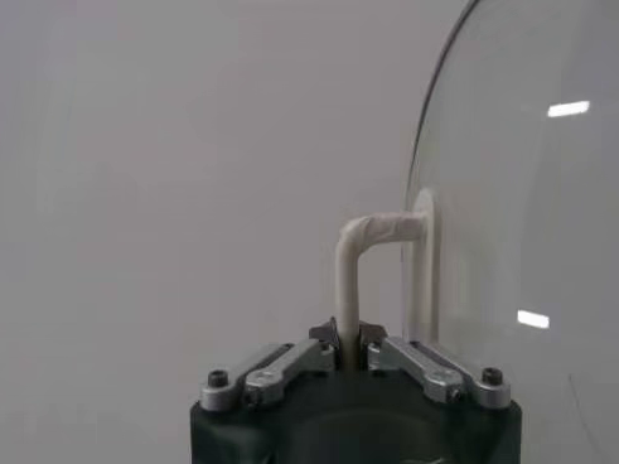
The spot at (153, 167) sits 63.1 cm from the camera.
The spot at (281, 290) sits 59.2 cm from the camera.
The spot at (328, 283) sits 57.2 cm from the camera.
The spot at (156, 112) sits 62.5 cm from the camera.
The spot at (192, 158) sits 61.4 cm from the camera.
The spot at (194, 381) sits 64.5 cm from the camera.
